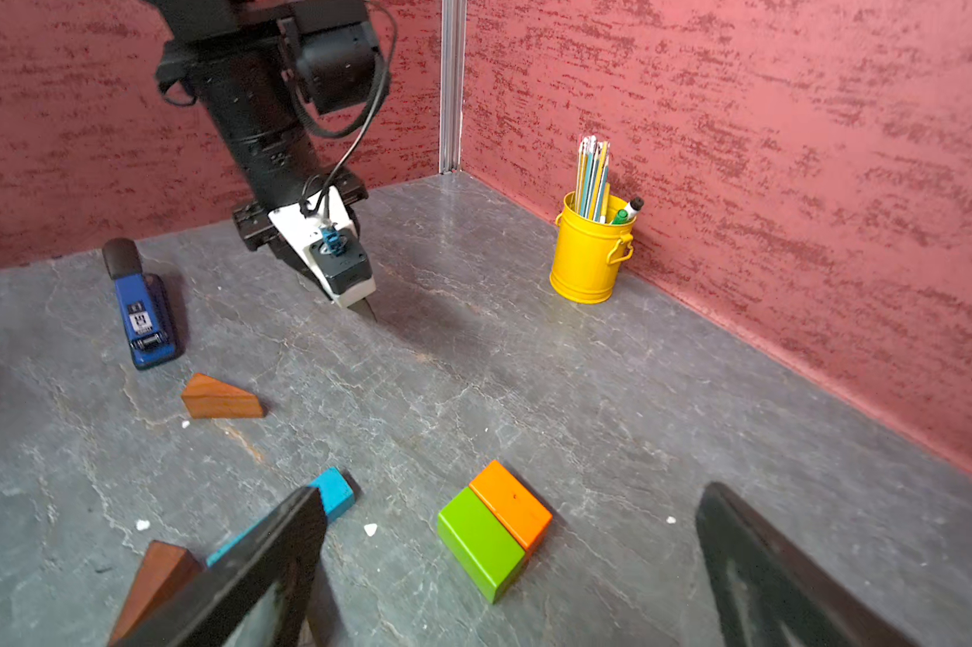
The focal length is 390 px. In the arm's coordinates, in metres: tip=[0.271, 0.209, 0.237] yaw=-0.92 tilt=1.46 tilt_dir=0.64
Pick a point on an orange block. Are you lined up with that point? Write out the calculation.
Orange block: pixel (524, 517)
Spot straight below the gripper: below the picture
Error right in the picture ≈ 0.035 m
Error up in the picture ≈ 0.104 m
Picture right, in the arm's axes = (cos(yaw), sin(yaw)) = (cos(-0.92), sin(-0.92)) = (0.606, -0.796)
Picture up, in the arm's axes = (-sin(yaw), cos(yaw)) = (0.796, 0.606)
Move = error right × picture right + error up × picture up = 0.035 × (0.606, -0.796) + 0.104 × (0.796, 0.606) = (0.104, 0.035) m
New position = tip + move = (0.271, 0.209) + (0.104, 0.035) = (0.375, 0.244) m
Length of the move = √(0.104² + 0.035²) = 0.110 m
Lined up (within 0.02 m)? 0.110 ≥ 0.02, so no
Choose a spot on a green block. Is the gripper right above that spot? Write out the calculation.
Green block: pixel (473, 534)
Spot straight below the gripper: below the picture
Error right in the picture ≈ -0.001 m
Error up in the picture ≈ 0.091 m
Picture right, in the arm's axes = (cos(yaw), sin(yaw)) = (cos(-0.92), sin(-0.92)) = (0.606, -0.796)
Picture up, in the arm's axes = (-sin(yaw), cos(yaw)) = (0.796, 0.606)
Move = error right × picture right + error up × picture up = -0.001 × (0.606, -0.796) + 0.091 × (0.796, 0.606) = (0.072, 0.056) m
New position = tip + move = (0.271, 0.209) + (0.072, 0.056) = (0.343, 0.265) m
Length of the move = √(0.072² + 0.056²) = 0.091 m
Lined up (within 0.02 m)? 0.091 ≥ 0.02, so no
